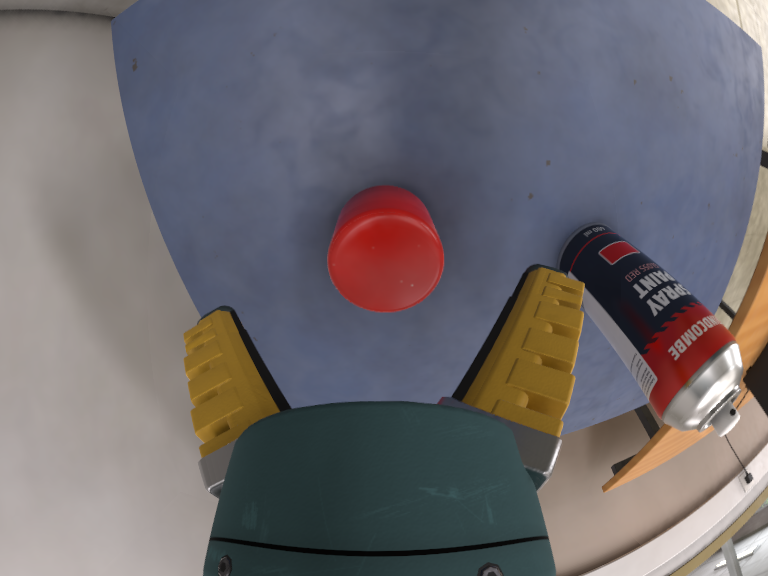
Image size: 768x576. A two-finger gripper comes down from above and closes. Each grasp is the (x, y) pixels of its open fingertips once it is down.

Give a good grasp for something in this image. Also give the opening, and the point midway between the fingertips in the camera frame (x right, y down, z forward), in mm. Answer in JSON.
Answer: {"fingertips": [[316, 245], [452, 240]], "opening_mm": 85, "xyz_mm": [0, -28, 184]}

